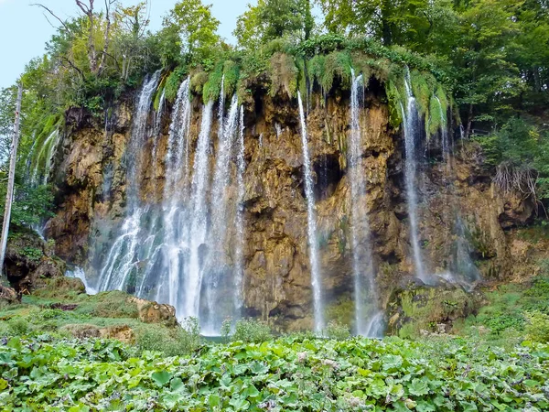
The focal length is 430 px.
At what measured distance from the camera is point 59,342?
5602 millimetres

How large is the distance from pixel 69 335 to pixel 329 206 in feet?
37.6

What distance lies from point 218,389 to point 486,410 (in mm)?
2261

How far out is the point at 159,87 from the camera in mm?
21984

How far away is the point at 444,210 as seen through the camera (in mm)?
19094

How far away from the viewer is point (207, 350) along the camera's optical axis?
506 centimetres

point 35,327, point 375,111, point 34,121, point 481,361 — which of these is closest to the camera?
point 481,361

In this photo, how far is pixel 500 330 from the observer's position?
12.8 metres

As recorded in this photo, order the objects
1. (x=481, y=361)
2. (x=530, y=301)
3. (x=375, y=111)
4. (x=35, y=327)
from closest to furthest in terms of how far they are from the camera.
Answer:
(x=481, y=361) → (x=35, y=327) → (x=530, y=301) → (x=375, y=111)

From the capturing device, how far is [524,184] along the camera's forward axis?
60.2ft

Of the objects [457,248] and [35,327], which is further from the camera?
[457,248]

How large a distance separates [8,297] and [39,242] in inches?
159

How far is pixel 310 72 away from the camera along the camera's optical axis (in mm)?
18453

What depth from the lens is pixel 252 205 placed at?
18125 mm

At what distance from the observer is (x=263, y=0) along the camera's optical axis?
2369cm

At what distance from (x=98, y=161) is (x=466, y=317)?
59.4ft

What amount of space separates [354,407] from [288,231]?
1438cm

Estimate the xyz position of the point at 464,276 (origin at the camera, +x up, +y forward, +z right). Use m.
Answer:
(-2.97, 17.94, 7.95)

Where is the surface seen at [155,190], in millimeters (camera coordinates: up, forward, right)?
(749, 21234, -5920)

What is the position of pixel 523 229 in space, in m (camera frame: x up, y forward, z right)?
(-1.02, 18.67, 10.87)

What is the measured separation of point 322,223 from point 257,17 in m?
13.1

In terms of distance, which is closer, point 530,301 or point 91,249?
point 530,301

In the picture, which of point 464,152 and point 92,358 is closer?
point 92,358
